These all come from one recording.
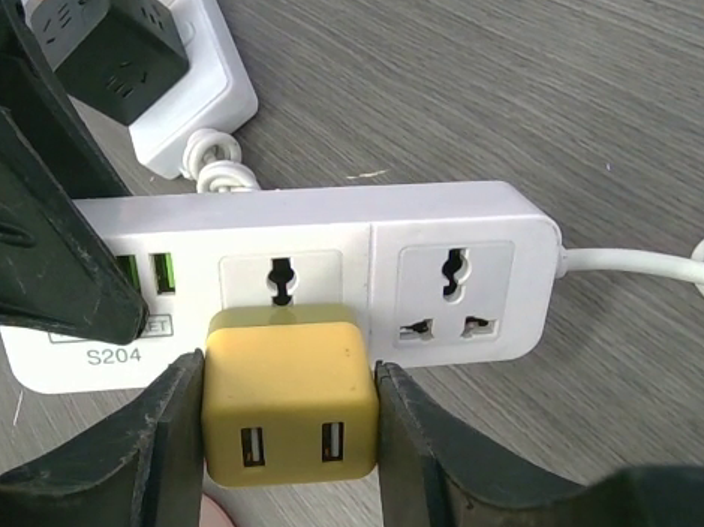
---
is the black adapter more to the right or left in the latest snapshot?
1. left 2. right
1. left
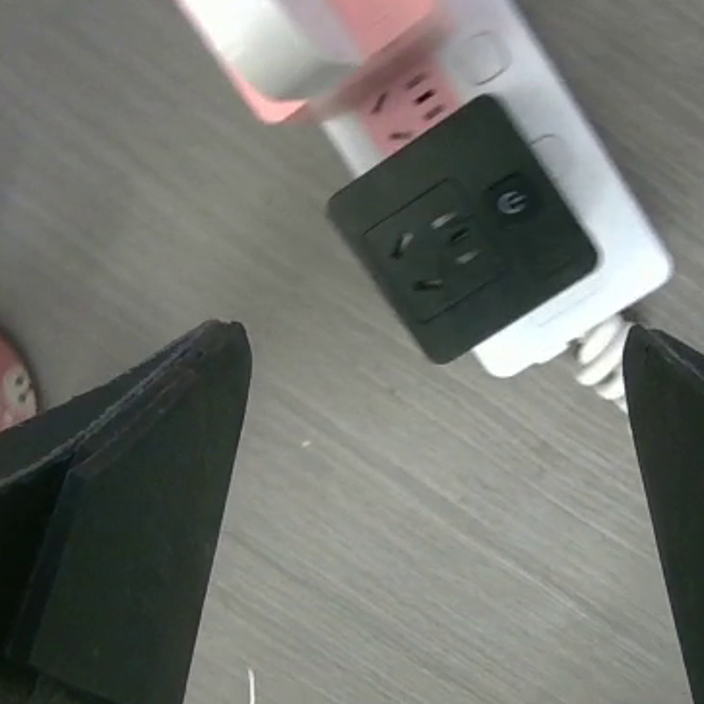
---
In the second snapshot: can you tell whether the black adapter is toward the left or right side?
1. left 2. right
2. right
